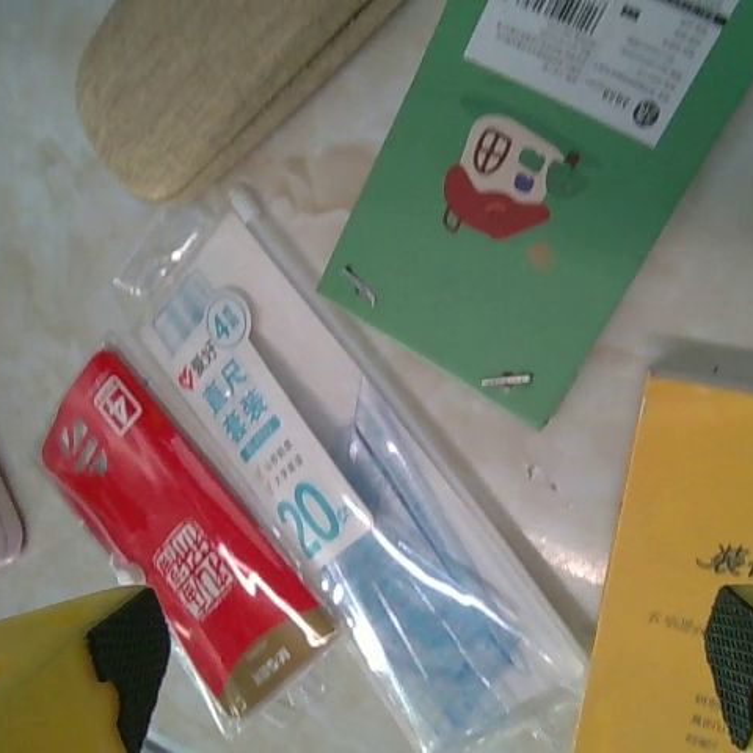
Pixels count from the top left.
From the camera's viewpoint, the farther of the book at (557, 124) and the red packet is the red packet.
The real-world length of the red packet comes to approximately 16.2 cm.
